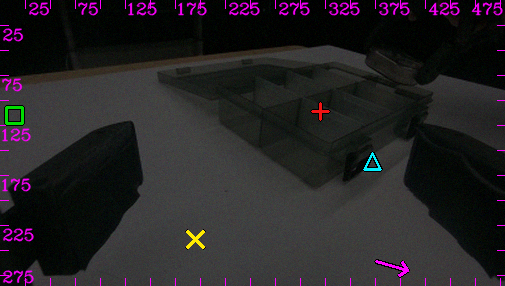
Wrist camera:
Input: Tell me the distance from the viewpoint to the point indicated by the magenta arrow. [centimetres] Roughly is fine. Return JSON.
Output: {"result_cm": 15}
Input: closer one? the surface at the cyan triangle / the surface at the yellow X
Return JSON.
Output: {"result": "surface at the yellow X"}
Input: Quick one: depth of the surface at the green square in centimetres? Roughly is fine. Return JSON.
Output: {"result_cm": 25}
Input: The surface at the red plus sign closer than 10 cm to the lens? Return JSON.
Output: {"result": false}
